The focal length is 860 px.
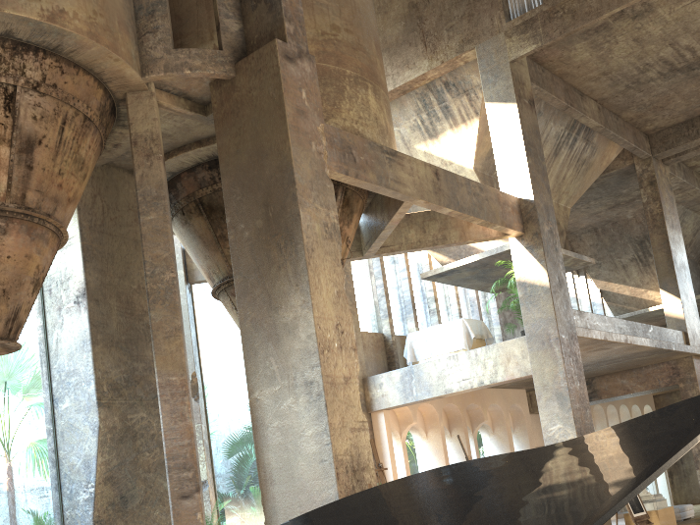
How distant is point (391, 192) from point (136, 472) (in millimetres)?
5127

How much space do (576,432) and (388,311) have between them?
5.78 m

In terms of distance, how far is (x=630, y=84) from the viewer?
18767 mm

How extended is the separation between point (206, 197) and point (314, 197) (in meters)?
3.24

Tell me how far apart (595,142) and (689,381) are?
600cm

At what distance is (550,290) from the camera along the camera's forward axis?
14644mm

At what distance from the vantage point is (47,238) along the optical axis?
9.35 metres

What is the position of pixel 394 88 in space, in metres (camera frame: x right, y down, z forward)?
(0.86, -3.34, 17.43)

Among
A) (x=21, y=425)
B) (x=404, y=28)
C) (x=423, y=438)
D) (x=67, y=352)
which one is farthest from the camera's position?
(x=21, y=425)

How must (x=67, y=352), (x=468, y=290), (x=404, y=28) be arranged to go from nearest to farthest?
1. (x=67, y=352)
2. (x=404, y=28)
3. (x=468, y=290)

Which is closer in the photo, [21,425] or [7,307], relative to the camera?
[7,307]

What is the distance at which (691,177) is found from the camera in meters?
24.2

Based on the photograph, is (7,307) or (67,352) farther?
(67,352)

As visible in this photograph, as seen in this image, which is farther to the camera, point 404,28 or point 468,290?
point 468,290

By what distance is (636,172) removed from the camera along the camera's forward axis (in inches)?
852

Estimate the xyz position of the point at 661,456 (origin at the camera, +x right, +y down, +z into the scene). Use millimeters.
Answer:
(621, 385, 1681)

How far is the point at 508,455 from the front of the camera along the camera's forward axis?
7.25ft

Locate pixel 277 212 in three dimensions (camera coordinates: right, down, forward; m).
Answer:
(-0.77, -0.52, 9.27)

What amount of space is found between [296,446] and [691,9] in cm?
1187

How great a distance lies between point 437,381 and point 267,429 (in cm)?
777

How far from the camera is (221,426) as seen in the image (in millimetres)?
56612

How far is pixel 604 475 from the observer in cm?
168

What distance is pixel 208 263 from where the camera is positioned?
41.2ft
